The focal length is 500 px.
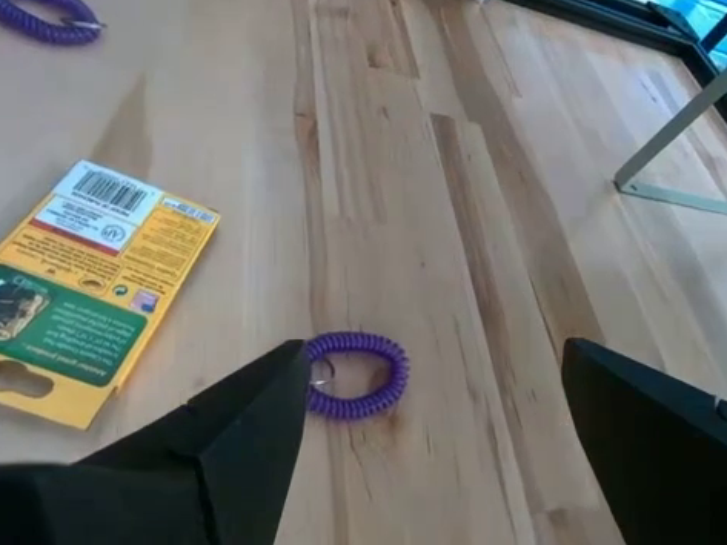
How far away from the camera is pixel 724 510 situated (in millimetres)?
59

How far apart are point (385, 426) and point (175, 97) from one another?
225 mm

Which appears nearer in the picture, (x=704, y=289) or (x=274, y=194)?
(x=274, y=194)

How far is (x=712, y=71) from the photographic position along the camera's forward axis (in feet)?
1.89

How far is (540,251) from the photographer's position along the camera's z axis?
32.8 centimetres

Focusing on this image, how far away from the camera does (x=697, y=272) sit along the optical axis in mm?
371

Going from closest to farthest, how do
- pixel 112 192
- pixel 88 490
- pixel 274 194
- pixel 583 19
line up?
1. pixel 88 490
2. pixel 112 192
3. pixel 274 194
4. pixel 583 19

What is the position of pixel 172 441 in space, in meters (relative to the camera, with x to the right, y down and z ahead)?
(-0.024, 0.021, 0.064)

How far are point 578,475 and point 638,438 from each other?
198mm

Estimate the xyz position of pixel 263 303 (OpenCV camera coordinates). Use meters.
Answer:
(-0.048, 0.015, 0.246)

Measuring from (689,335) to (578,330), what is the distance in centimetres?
9.8

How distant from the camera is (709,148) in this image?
496mm

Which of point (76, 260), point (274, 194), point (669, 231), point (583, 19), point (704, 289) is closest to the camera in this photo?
point (76, 260)

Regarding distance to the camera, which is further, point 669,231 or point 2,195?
point 669,231

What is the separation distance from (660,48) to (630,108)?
18.9cm

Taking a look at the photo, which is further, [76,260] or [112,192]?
[112,192]

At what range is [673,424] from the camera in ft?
0.22

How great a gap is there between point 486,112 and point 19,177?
0.32 meters

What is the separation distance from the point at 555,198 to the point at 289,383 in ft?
1.07

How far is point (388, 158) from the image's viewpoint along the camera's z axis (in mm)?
332

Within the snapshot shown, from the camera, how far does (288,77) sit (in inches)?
13.56

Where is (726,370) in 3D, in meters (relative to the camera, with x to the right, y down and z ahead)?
(0.250, 0.068, 0.321)

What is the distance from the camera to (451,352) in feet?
0.86
